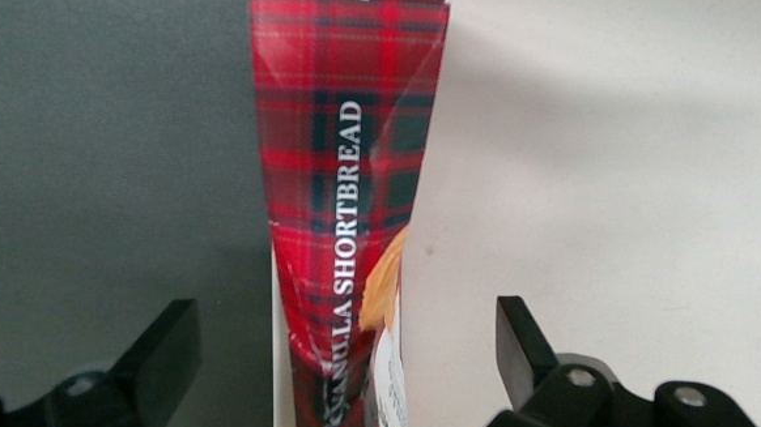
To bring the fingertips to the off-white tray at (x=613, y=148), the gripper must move 11.6 cm to the right, 3.8 cm up and 6.9 cm forward.
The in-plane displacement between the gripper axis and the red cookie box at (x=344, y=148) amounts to 0.4 cm to the right and 6.0 cm up.
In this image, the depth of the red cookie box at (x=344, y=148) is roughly 10.3 cm.
